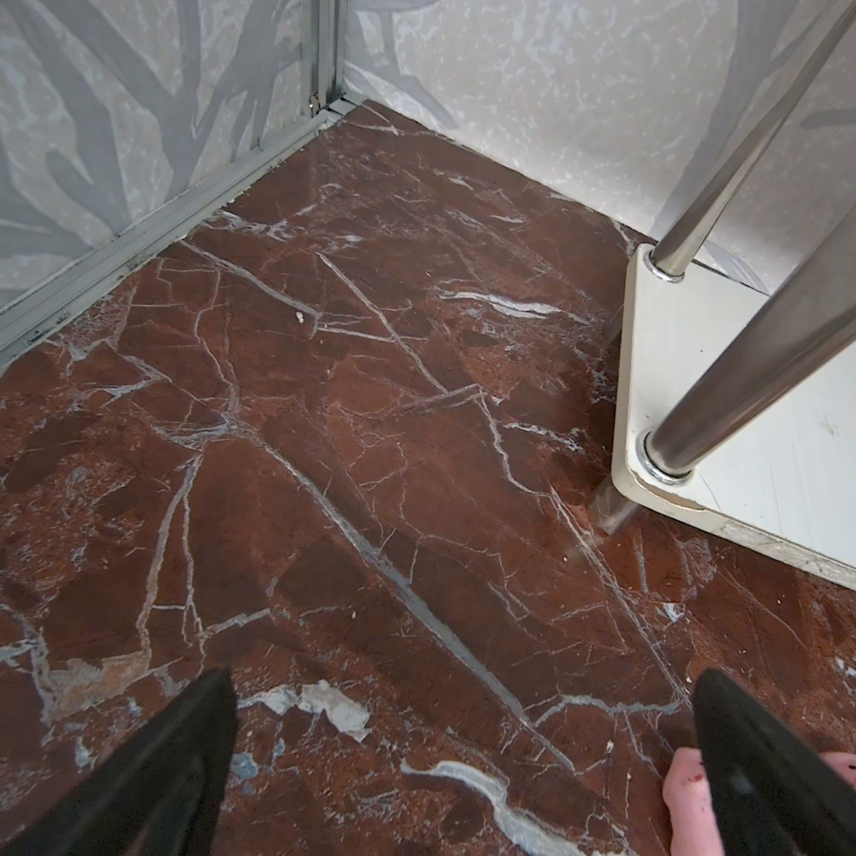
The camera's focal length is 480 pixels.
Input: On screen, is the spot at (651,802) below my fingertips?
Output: yes
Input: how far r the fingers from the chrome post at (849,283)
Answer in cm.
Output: ~16.1 cm
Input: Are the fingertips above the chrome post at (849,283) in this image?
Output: no
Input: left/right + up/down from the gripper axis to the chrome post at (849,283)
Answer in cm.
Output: 12.1 cm right / 5.7 cm up
